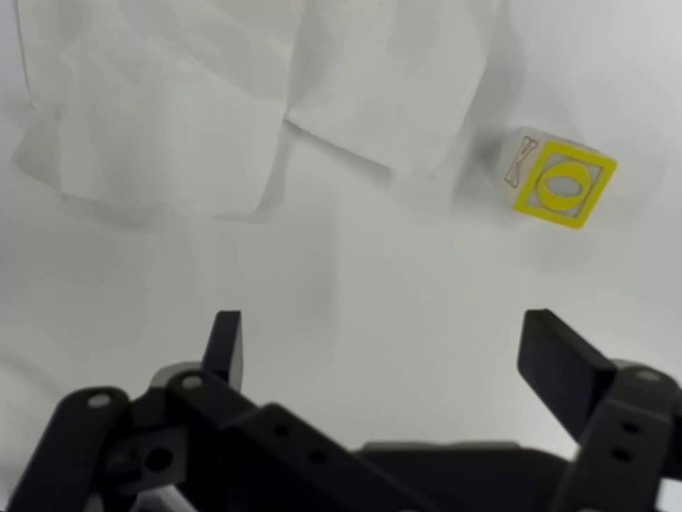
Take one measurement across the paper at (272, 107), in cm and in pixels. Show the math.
Real span ≈ 19.1 cm
Endpoints: (35, 107), (467, 107)
Span in the image = 467 − 35 = 432 px
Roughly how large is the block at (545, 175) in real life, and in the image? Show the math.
Real span ≈ 4.4 cm
Endpoints: (498, 160), (600, 194)
Span in the image = √((600 − 498)² + (194 − 160)²) = 108 px
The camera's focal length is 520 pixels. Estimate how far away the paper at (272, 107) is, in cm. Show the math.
Distance = focal length × real span ÷ span in the image = 520 × 19.1 ÷ 432 = 23.0 cm
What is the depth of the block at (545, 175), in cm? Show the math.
Distance = focal length × real span ÷ span in the image = 520 × 4.4 ÷ 108 = 21.2 cm
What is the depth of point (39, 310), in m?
0.292
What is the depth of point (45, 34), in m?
0.225
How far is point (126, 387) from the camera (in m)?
0.309
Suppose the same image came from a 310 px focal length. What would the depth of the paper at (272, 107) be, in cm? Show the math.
Distance = focal length × real span ÷ span in the image = 310 × 19.1 ÷ 432 = 13.7 cm
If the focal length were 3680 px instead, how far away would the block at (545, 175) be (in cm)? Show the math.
Distance = focal length × real span ÷ span in the image = 3680 × 4.4 ÷ 108 = 149.9 cm
